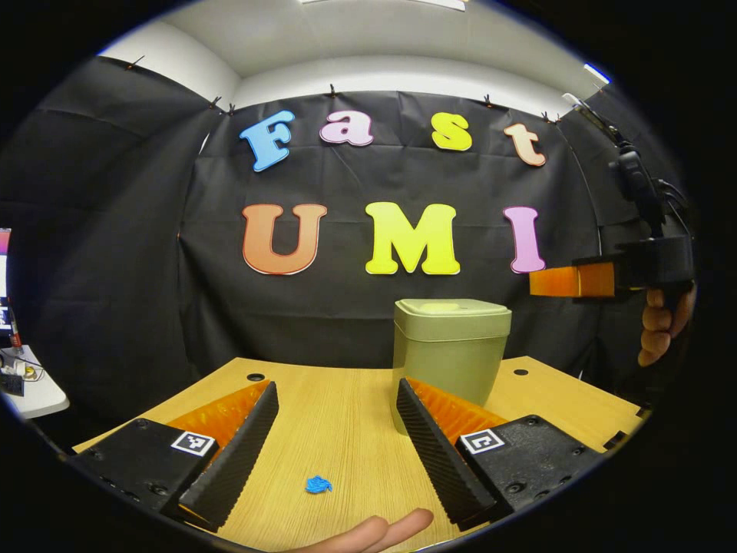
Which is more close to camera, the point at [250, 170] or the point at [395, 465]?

point at [395, 465]

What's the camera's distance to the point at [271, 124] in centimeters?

82.3

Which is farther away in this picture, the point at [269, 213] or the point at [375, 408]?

point at [269, 213]

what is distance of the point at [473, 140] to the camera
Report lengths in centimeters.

88.8

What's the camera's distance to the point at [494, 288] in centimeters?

85.5

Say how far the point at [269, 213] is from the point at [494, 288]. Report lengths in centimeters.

88.0

